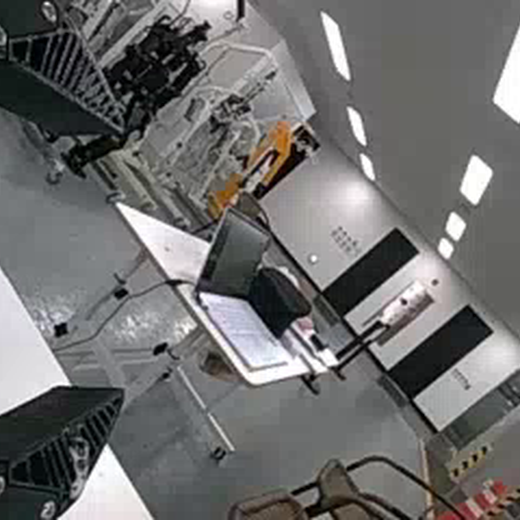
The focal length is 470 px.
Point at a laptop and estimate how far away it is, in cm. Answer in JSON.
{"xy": [243, 239], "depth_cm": 132.0}
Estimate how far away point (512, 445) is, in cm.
703.3
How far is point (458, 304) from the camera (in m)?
9.167
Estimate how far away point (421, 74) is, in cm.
440.7
